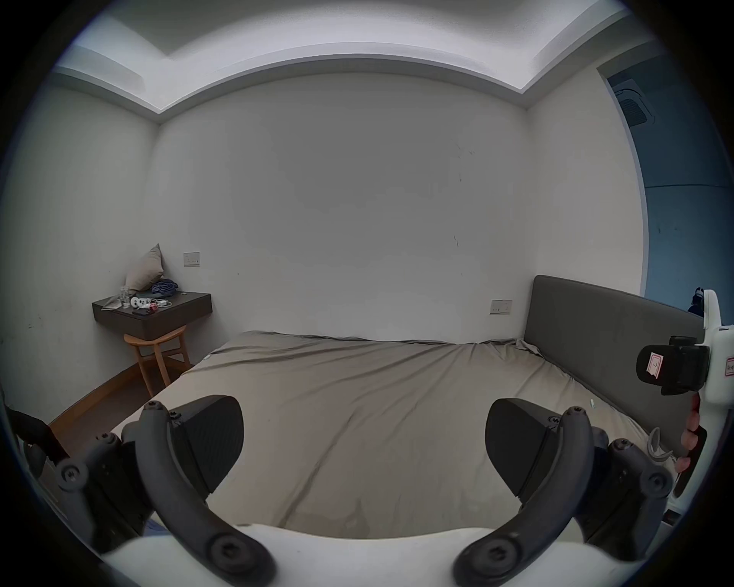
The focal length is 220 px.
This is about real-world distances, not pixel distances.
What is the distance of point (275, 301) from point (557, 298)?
69.14 inches

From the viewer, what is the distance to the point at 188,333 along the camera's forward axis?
1.35m

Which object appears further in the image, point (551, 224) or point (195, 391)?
point (551, 224)

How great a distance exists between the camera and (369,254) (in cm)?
123.0

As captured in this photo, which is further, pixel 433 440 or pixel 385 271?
pixel 385 271

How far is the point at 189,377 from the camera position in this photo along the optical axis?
718mm

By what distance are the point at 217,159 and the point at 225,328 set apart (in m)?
1.21

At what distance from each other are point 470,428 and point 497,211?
49.04 inches

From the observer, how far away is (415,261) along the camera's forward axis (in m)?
1.24

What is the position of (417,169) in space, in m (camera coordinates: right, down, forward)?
(0.298, -0.740, 1.127)

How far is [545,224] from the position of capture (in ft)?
3.81

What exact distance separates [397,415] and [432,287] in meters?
0.81

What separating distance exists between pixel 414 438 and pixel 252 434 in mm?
502

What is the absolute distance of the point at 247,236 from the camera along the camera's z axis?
1201 mm

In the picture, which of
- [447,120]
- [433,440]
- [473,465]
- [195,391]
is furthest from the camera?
[447,120]

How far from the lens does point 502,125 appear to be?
1.03 metres

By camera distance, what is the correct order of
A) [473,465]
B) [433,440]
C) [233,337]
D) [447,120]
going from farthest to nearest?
1. [233,337]
2. [447,120]
3. [433,440]
4. [473,465]

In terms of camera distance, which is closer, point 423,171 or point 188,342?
point 423,171

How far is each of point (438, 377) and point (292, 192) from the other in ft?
4.20

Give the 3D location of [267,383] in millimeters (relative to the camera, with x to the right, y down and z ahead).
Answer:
(-411, 370, 790)

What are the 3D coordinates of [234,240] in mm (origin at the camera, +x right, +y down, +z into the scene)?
(-851, -347, 1205)

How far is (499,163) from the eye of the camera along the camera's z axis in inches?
43.17

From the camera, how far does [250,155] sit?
1.09 m
